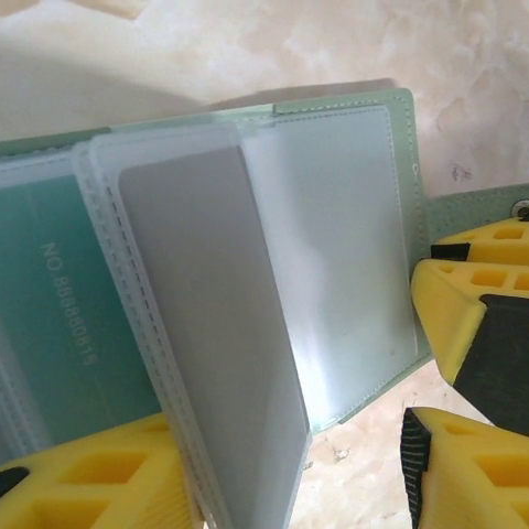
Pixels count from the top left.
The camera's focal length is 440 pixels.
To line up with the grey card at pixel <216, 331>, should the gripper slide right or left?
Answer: Left.
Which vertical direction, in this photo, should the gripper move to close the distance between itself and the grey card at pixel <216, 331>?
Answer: Up.
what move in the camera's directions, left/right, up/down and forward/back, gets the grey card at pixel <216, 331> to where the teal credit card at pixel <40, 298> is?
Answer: Left 37 mm, up 7 mm, forward 0 mm.
